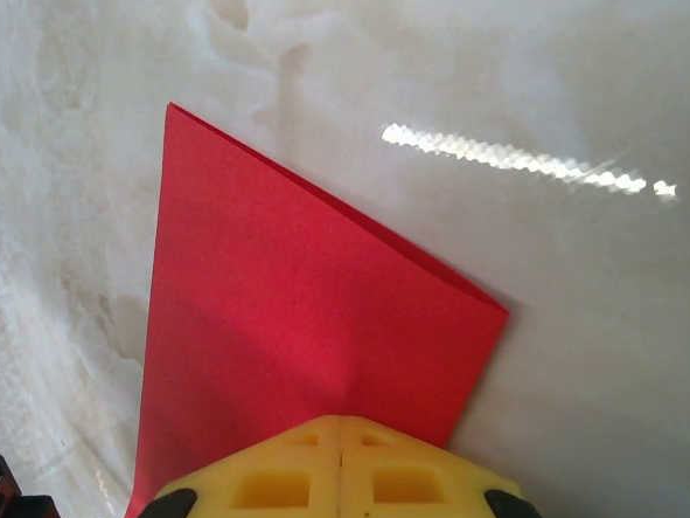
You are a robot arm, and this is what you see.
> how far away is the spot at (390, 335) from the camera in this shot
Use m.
About 0.080 m.
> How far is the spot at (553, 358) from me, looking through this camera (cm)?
The depth is 6.4 cm.
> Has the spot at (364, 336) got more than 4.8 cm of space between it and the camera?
yes
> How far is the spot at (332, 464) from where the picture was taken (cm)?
The spot at (332, 464) sits about 7.0 cm away.
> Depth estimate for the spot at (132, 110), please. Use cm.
12.5 cm, roughly.
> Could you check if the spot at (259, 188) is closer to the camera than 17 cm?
yes
